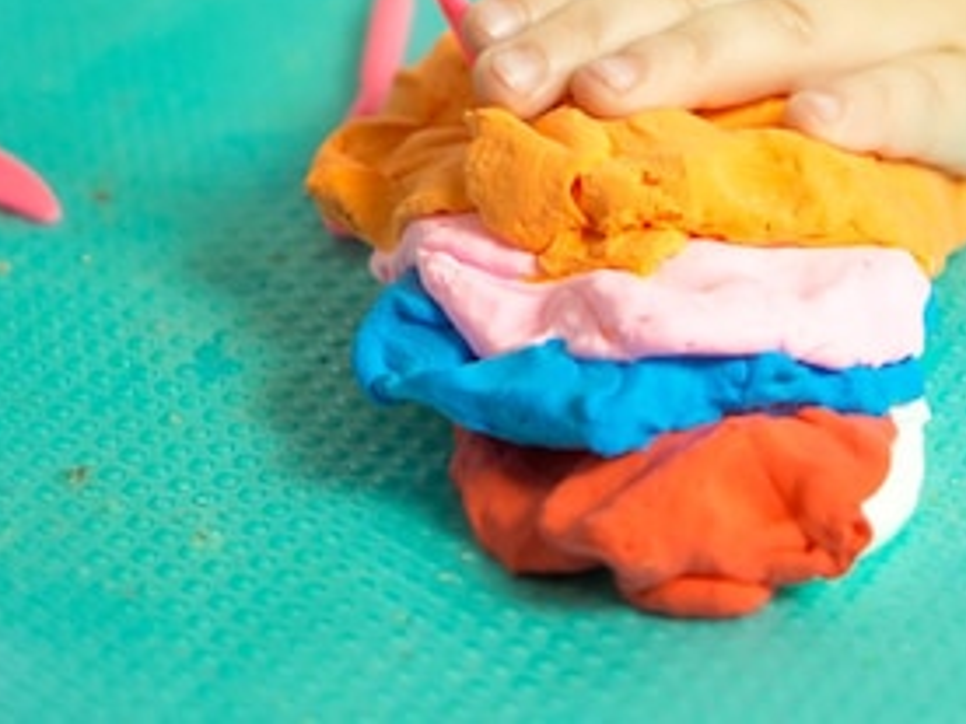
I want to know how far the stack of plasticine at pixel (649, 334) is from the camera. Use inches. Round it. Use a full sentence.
The range from the camera to the stack of plasticine at pixel (649, 334) is 19 inches.
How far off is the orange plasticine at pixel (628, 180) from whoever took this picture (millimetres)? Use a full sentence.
The range from the camera to the orange plasticine at pixel (628, 180) is 489 millimetres.
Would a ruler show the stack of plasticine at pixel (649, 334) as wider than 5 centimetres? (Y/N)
Y
